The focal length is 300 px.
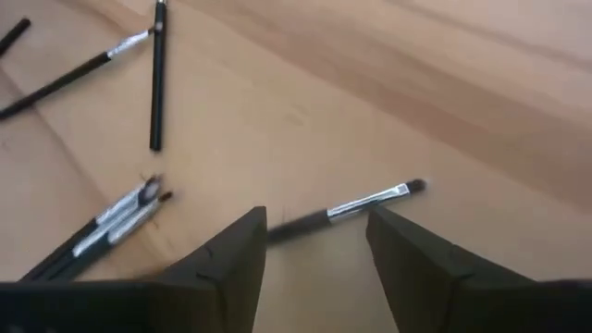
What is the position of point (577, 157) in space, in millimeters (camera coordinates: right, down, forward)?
(92, -3, 96)

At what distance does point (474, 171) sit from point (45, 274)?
19.0 centimetres

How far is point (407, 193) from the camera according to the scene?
0.108 meters

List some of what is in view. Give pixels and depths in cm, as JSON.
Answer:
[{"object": "silver-ferruled brush", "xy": [364, 203], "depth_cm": 11.1}]

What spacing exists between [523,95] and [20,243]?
240 millimetres

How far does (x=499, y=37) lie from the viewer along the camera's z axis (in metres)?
0.116

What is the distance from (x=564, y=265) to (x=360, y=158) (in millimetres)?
70

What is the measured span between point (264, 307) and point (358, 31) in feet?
0.405

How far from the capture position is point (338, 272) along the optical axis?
107mm

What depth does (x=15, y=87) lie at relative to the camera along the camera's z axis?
0.203m

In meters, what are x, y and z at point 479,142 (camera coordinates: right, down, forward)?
(0.067, -0.009, 0.106)

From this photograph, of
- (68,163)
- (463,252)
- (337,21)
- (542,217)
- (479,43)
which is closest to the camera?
(463,252)

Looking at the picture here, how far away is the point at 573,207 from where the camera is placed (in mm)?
93

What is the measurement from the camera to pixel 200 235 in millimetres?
127

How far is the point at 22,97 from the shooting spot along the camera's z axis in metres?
0.197

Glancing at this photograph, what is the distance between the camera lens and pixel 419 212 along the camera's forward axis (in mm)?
105

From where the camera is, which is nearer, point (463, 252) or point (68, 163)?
point (463, 252)

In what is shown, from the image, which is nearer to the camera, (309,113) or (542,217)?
(542,217)
